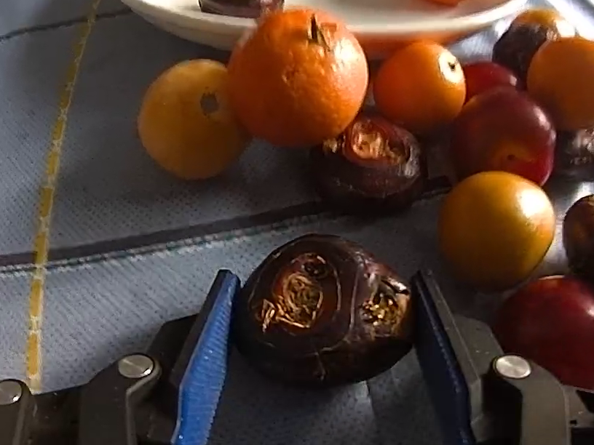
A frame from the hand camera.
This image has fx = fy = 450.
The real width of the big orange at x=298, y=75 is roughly 4.3 centimeters.
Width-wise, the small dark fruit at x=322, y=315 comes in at 4.4 centimeters.
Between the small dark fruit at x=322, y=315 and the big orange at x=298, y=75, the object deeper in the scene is the big orange.
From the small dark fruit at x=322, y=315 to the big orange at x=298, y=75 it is 6.6 centimeters.
